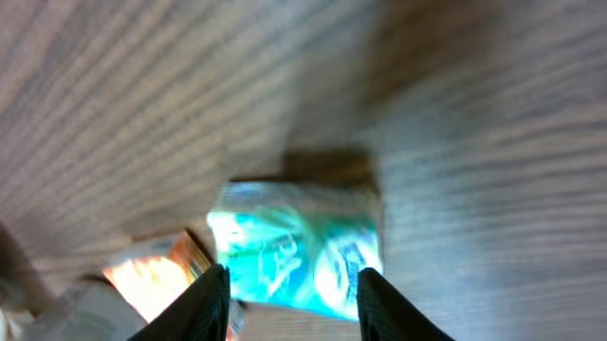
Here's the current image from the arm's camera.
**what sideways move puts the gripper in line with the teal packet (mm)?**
left 2mm

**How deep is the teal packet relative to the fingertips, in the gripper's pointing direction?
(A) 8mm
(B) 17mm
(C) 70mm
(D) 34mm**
D

